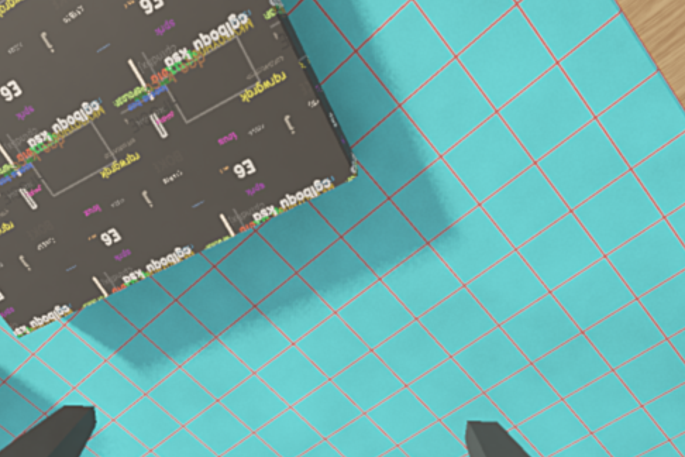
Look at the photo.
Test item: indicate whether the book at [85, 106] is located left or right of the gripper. Left.
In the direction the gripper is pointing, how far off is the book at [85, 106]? About 9 cm.
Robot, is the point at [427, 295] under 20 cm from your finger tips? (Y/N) Y.
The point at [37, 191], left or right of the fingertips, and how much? 10 cm to the left.
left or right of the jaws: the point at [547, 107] Right.
